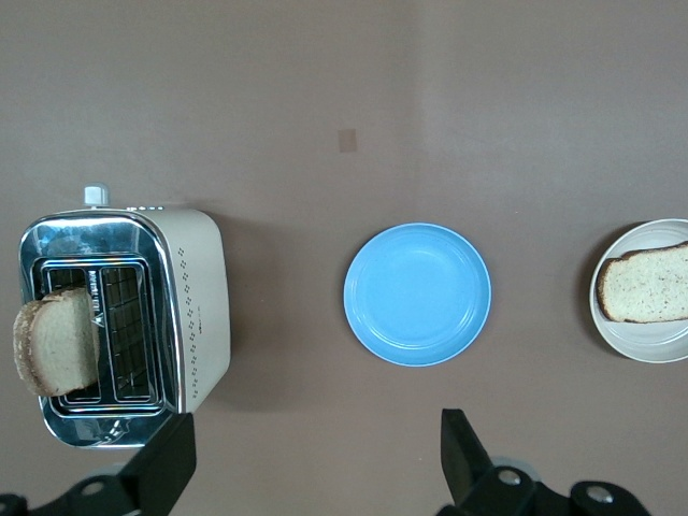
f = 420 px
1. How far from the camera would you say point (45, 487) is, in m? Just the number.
0.638
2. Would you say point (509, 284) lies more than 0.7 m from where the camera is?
no
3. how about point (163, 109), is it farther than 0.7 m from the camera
no
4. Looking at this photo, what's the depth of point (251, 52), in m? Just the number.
0.543
